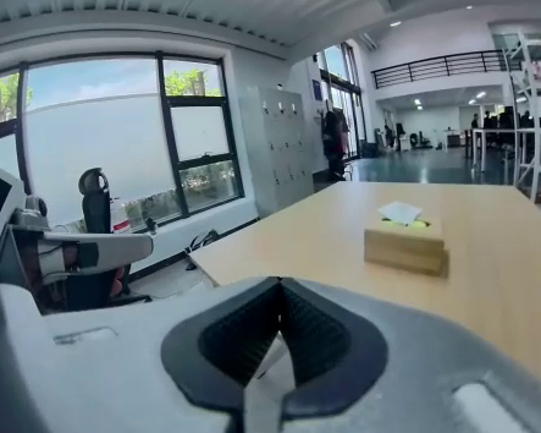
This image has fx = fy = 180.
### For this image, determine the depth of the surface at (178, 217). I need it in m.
2.21 m.

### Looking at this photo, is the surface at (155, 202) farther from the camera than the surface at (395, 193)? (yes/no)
Yes.

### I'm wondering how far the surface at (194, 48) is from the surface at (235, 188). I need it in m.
2.01 m.

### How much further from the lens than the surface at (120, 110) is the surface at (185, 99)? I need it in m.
0.43 m.

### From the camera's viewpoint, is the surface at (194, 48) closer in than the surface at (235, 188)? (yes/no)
Yes.

